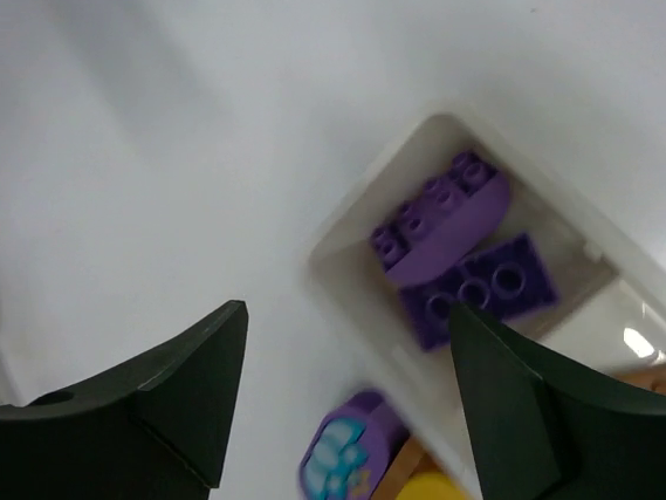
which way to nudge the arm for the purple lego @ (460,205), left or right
right
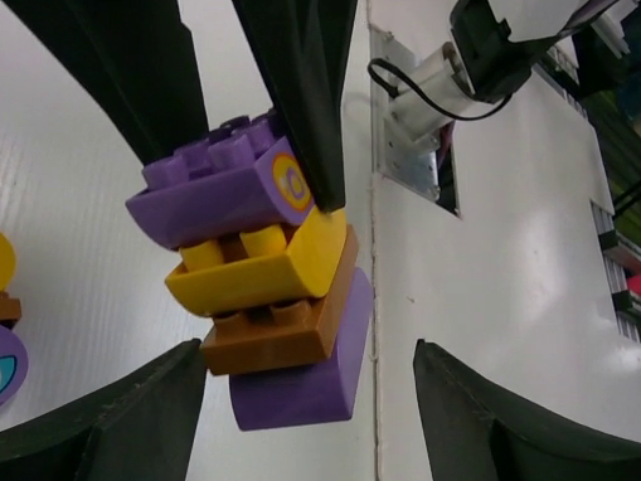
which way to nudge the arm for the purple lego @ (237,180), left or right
left
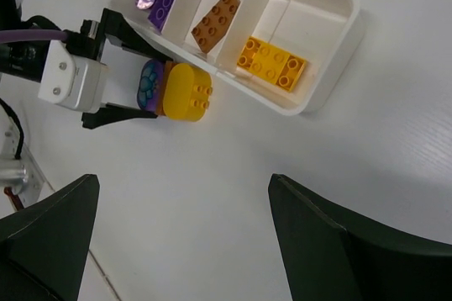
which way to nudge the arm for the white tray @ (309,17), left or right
right
